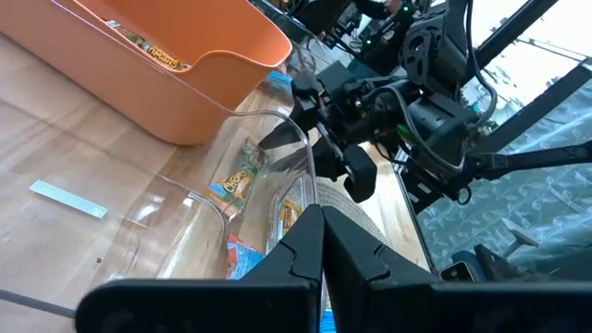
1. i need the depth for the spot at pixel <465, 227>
Roughly 217.4 cm.
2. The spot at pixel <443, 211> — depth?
Roughly 237.7 cm.
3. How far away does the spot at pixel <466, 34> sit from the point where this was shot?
Roughly 34.6 cm.
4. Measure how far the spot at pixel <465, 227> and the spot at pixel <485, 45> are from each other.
Roughly 192.8 cm.
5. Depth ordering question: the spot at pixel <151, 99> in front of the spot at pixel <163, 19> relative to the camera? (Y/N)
Y.
